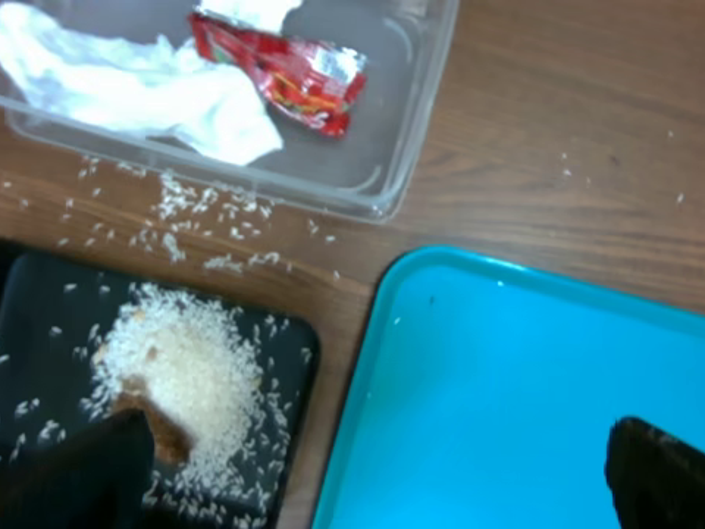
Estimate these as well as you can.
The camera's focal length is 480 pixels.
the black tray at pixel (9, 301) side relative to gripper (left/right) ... Left
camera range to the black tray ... 36.9 cm
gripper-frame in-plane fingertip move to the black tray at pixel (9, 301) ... 29.1 cm to the left and 11.5 cm down
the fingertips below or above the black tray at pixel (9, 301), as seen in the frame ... Below
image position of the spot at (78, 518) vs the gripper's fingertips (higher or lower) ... Lower
